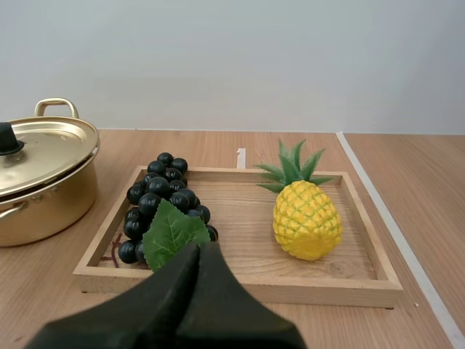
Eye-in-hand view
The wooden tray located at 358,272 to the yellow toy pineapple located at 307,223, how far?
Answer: 7.4 cm.
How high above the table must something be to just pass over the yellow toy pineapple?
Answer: 6.9 cm.
